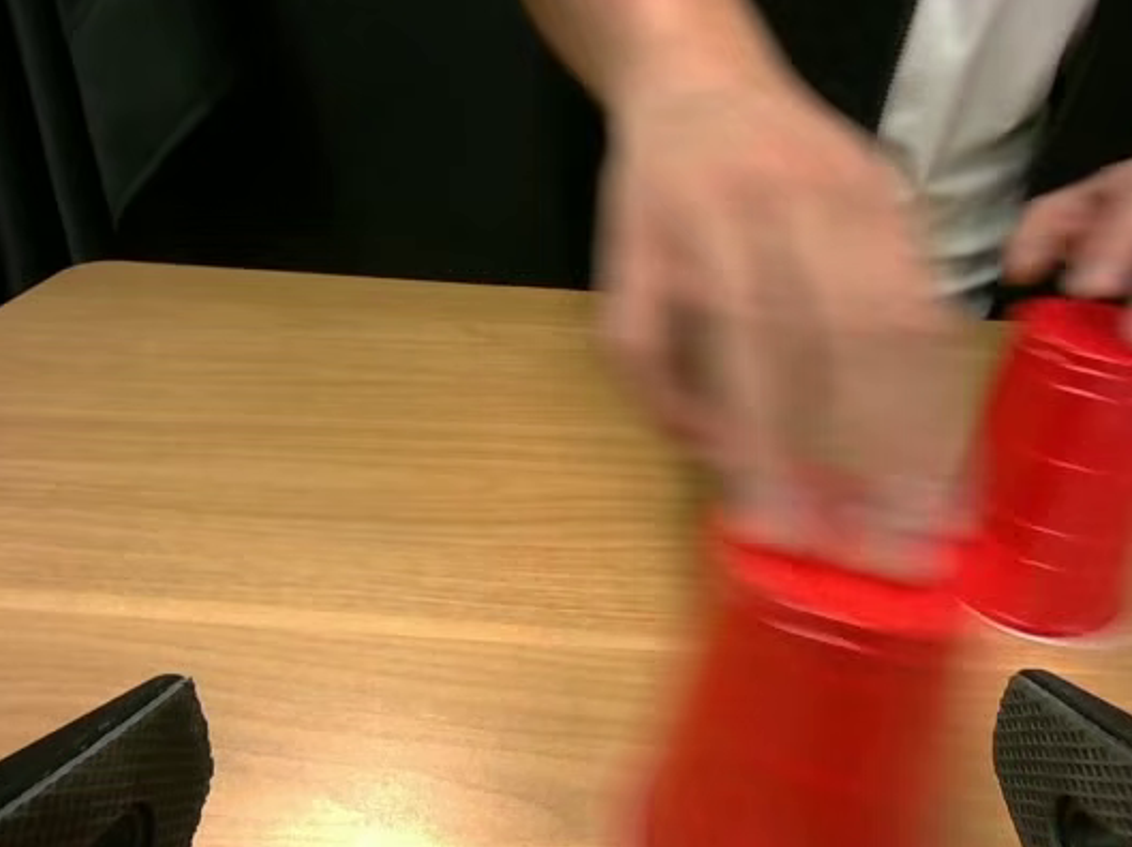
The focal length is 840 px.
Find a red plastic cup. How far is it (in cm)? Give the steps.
Location: (1088, 409)
Endpoints: (1018, 629), (1118, 309)
Span in the image = √((1118 - 1018)² + (629 - 309)²) = 335 px
Real span ≈ 13.0 cm
Depth = focal length · real span / span in the image = 840 · 13.0 / 335 = 32.6 cm
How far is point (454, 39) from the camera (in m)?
0.594
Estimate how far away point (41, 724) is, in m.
0.267
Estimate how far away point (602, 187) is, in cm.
64.0
